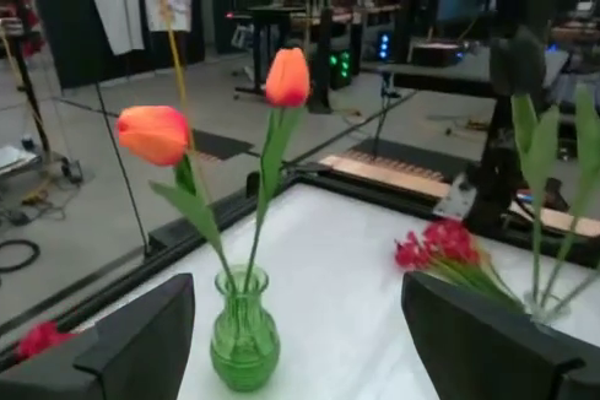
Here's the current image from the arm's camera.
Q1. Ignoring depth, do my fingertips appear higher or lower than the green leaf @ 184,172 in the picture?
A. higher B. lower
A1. B. lower

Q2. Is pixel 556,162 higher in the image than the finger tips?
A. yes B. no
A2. A. yes

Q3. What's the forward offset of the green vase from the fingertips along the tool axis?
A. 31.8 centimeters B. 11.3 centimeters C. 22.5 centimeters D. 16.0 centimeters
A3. C. 22.5 centimeters

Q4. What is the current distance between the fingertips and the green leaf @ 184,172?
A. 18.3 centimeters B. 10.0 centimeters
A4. A. 18.3 centimeters

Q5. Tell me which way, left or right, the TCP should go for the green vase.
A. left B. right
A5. A. left

